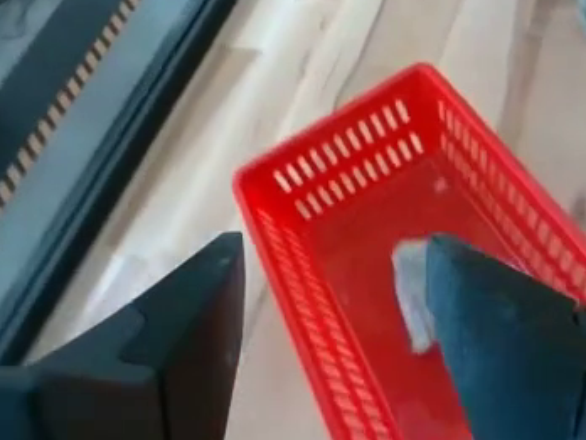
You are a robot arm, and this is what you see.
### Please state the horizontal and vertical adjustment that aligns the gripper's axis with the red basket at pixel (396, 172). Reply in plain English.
Aligning the claw with the red basket at pixel (396, 172) in gripper coordinates takes 4.8 cm right and 5.1 cm down.

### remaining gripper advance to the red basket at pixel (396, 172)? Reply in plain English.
The approach depth from the fingertips to the red basket at pixel (396, 172) is about 17.9 cm.

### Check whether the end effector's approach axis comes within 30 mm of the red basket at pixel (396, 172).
No

